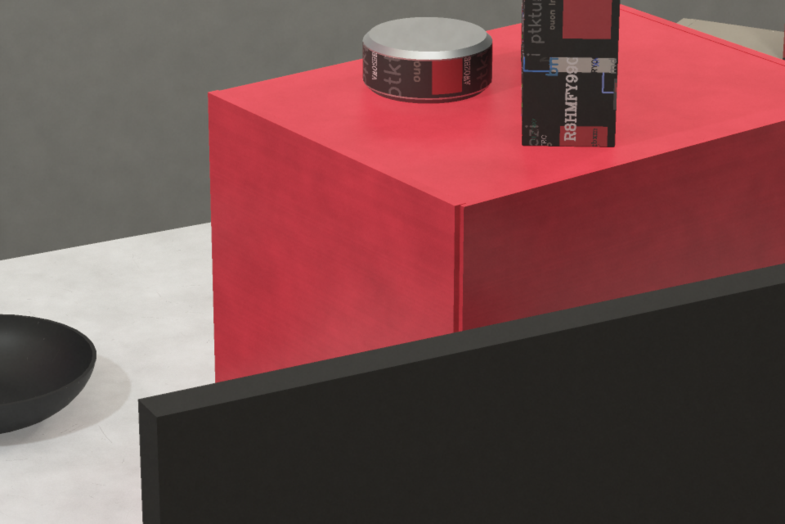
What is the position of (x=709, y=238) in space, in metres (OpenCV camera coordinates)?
(0.200, -0.015, 1.673)

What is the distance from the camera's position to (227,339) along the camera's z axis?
70.16 inches

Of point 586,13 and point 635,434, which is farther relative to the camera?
point 586,13

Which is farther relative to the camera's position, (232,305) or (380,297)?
(232,305)

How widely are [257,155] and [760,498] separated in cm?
53.2

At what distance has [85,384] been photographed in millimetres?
1858

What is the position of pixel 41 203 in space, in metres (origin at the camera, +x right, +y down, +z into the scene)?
(-0.593, -0.099, 4.482)

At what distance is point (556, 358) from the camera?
3.895ft

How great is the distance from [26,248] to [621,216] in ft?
9.78

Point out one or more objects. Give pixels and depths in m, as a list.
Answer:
- can [427, 60]: 1.697 m

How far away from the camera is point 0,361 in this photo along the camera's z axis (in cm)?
193.4

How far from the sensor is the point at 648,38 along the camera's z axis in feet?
6.05

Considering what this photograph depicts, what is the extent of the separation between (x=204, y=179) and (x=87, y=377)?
8.915 ft

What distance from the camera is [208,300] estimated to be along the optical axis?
6.807 ft

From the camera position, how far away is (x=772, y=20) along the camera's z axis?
188.60 inches

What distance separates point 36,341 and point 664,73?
19.86 inches

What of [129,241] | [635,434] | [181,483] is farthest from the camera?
[129,241]

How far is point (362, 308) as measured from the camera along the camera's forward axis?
164.1 cm
